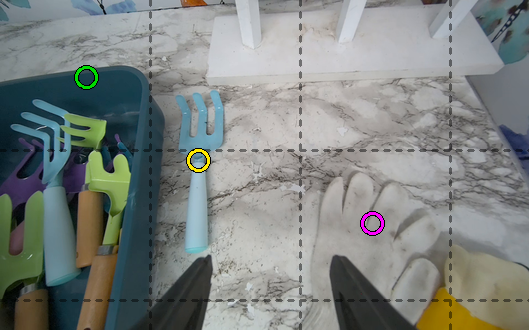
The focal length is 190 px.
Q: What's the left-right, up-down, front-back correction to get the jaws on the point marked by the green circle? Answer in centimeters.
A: left: 23.7 cm; up: 7.5 cm; forward: 19.9 cm
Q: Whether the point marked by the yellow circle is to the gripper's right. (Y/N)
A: N
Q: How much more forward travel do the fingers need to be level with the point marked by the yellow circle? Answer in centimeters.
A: 15.9 cm
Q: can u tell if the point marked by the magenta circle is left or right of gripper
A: right
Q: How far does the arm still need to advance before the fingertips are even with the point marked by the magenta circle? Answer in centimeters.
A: 10.5 cm
